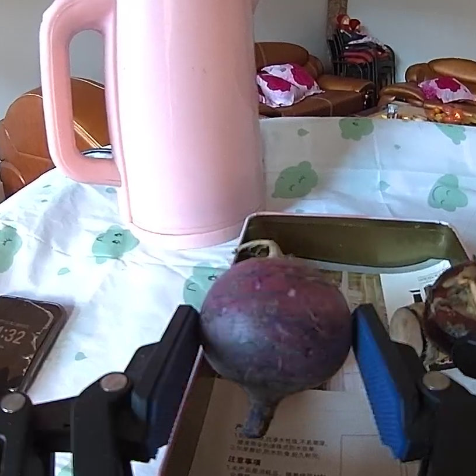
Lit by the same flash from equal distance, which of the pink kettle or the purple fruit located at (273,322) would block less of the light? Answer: the purple fruit
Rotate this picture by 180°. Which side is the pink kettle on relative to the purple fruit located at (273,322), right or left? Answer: right
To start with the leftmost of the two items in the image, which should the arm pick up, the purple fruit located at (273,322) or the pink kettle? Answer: the pink kettle
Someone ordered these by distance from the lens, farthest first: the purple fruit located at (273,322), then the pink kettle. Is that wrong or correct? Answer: wrong
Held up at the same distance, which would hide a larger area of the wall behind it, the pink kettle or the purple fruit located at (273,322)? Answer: the pink kettle
